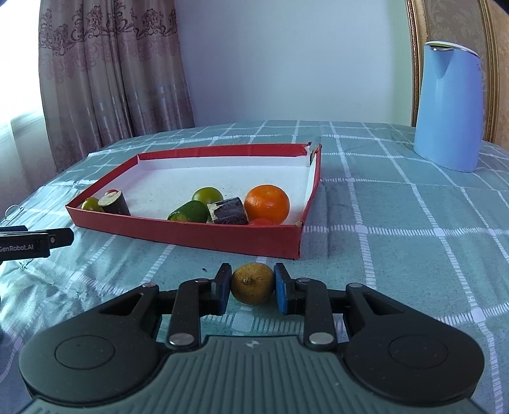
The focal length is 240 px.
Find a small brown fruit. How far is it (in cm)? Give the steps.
Pixel: (251, 285)
Edges: (252, 262), (252, 304)
Size in the image = 304 - 262 = 42 px
Physical size ≈ 2.3 cm
Distance from the camera = focal length · physical size / size in the image = 240 · 2.3 / 42 = 13.1 cm
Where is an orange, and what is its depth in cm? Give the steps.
Pixel: (267, 202)
Edges: (244, 201), (289, 206)
Size in the image = √((289 - 244)² + (206 - 201)²) = 45 px
Physical size ≈ 4.2 cm
Distance from the camera = focal length · physical size / size in the image = 240 · 4.2 / 45 = 22.4 cm
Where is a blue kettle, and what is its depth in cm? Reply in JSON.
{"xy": [442, 146], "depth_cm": 30.8}
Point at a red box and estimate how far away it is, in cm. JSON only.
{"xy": [158, 182], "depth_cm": 35.6}
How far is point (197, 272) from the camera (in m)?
0.191
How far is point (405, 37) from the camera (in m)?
0.622
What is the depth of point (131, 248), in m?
0.226
